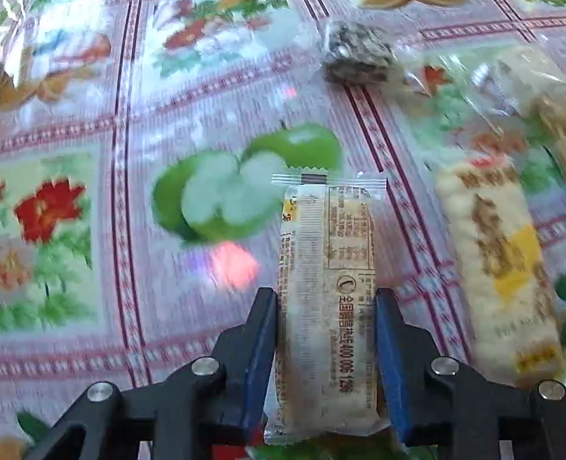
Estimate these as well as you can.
What's the camera's distance to the fruit-print table seen at (54, 184), in cm? Leave out the unit.
15.2
If you stretched a string from the fruit-print table seen at (54, 184) straight to the spot at pixel (314, 265), how long would it be, in cm? Leave out the unit.
13.3
What's the depth of the long pale cracker pack seen at (329, 295) in this frame, in cm? Leave out the unit.
10.8
